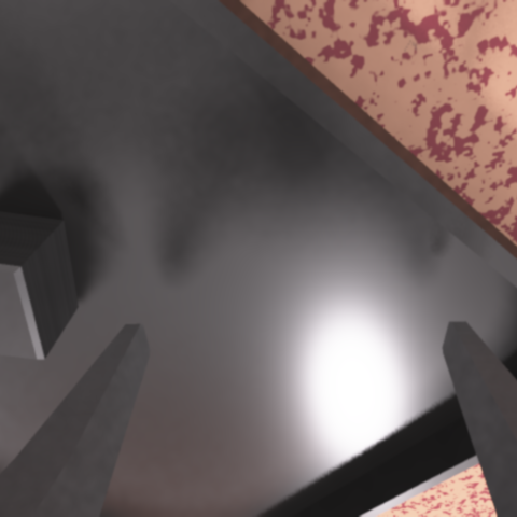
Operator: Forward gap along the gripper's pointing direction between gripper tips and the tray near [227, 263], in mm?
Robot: 15 millimeters.
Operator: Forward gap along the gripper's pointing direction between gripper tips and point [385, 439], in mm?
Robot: 15 millimeters.
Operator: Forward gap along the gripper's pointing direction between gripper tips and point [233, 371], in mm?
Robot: 16 millimeters.
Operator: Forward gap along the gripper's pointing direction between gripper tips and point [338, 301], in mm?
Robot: 15 millimeters.
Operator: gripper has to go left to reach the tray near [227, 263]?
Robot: Yes.
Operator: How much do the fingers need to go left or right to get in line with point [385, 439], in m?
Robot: My estimate is 0.034 meters to the right.
